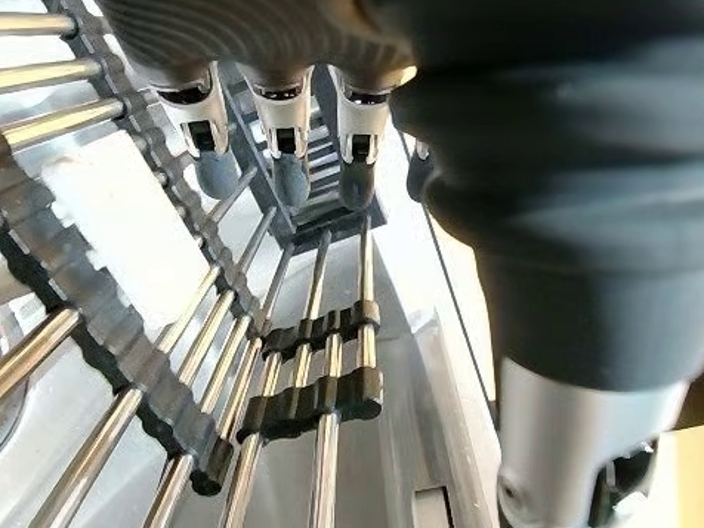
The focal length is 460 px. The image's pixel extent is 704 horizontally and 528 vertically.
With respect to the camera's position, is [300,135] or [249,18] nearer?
[249,18]

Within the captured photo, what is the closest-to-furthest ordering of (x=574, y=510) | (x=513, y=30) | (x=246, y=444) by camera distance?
(x=513, y=30) < (x=574, y=510) < (x=246, y=444)

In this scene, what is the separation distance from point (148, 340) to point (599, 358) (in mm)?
193

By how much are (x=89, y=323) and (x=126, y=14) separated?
134 millimetres

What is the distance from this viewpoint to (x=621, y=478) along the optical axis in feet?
0.24

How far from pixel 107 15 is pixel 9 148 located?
0.12m

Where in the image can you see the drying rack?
[34,351]

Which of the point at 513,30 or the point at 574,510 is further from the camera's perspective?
the point at 574,510

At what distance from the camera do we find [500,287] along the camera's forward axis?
67 millimetres

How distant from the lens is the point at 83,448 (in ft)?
0.55

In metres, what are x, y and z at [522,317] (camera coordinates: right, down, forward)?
(0.024, 0.008, 0.066)

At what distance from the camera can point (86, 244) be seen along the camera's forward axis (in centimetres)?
19.2

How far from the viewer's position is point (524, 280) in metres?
0.06

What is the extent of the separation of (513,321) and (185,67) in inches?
3.64

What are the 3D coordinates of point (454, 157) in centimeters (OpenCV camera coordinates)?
(1.3, -1.4, 6.2)

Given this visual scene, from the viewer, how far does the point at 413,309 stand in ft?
1.72

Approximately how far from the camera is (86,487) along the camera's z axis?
159mm

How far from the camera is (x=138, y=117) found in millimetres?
267
